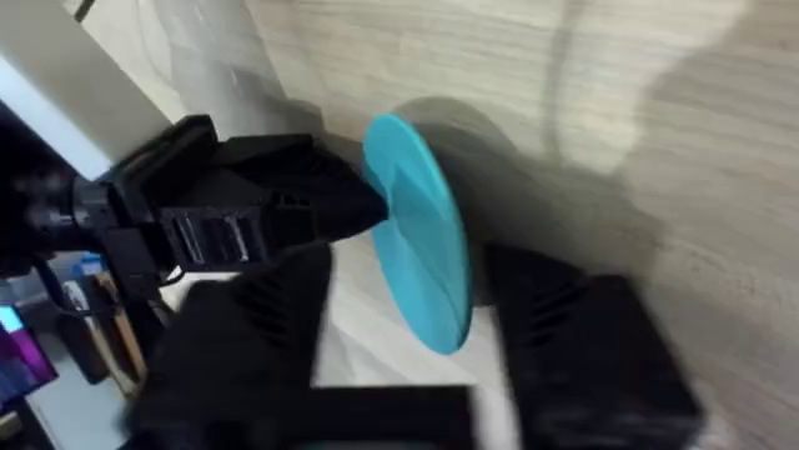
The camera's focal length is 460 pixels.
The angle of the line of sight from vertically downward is 49°.
